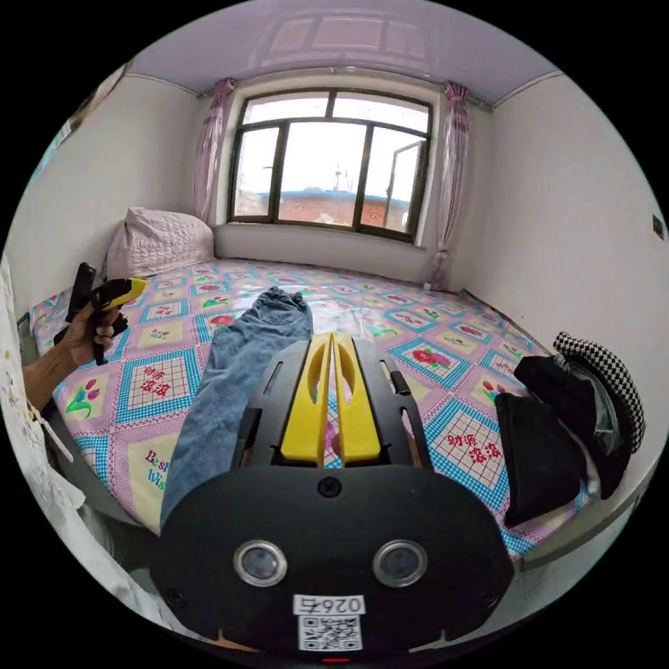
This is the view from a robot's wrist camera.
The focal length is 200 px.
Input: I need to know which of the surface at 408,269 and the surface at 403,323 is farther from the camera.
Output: The surface at 408,269
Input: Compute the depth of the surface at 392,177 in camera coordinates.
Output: Approx. 67.5 inches
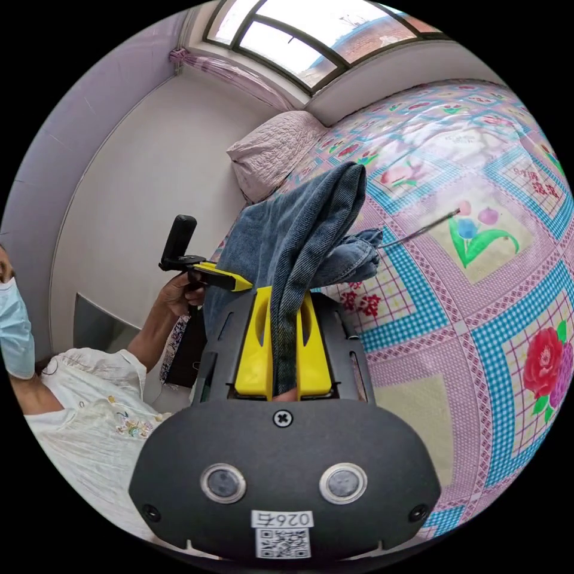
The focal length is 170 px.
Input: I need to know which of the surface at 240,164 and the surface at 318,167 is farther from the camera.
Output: The surface at 240,164
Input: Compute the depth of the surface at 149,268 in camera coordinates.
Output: Approx. 61.9 inches
